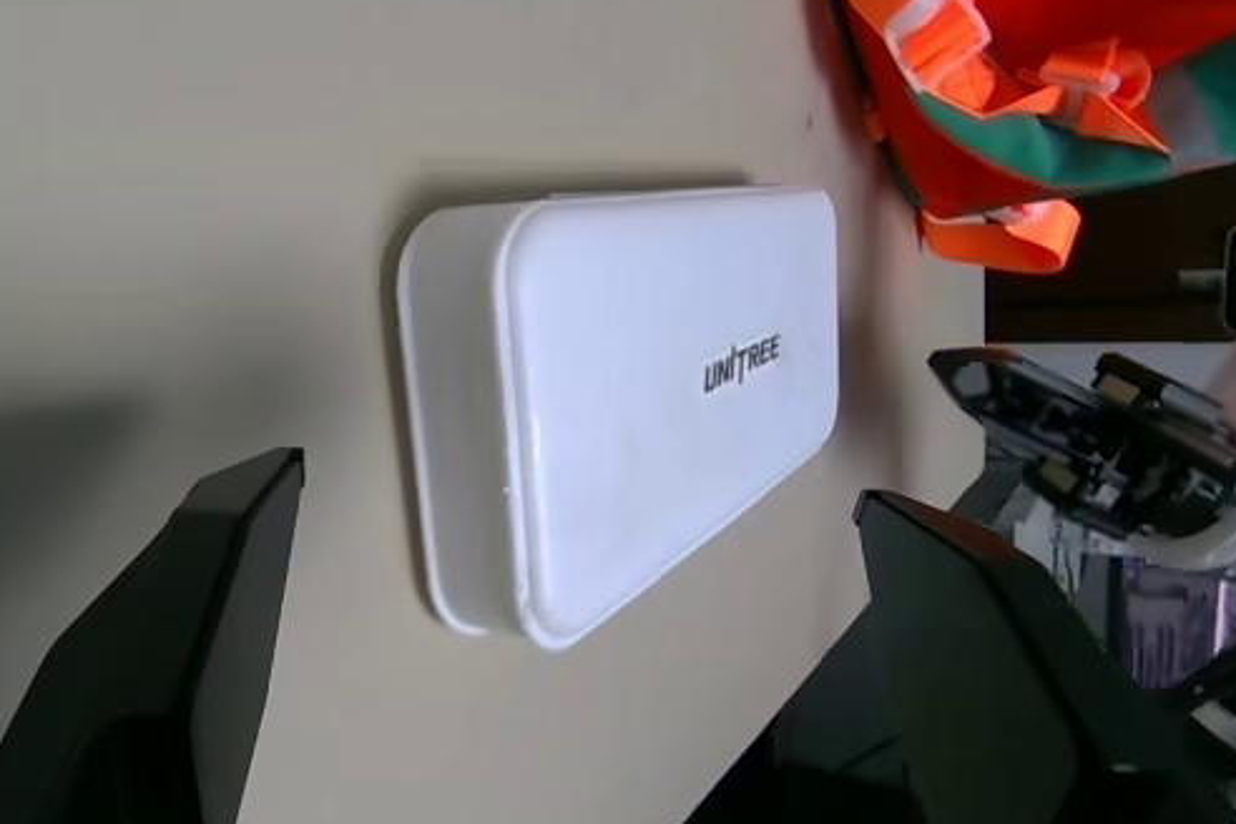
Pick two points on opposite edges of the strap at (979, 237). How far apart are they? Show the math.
Physical span ≈ 7.4 cm
Edge pixels: (925, 237), (1073, 237)
Span in the image = 1073 − 925 = 148 px
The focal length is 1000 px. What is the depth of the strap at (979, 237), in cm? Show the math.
Depth = focal length × physical span ÷ span in the image = 1000 × 7.4 ÷ 148 = 50.0 cm
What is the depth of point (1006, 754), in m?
0.091
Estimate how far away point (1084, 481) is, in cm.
38.2
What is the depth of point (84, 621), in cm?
8.6
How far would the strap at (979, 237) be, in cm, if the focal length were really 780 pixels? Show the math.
Depth = focal length × physical span ÷ span in the image = 780 × 7.4 ÷ 148 = 39.0 cm
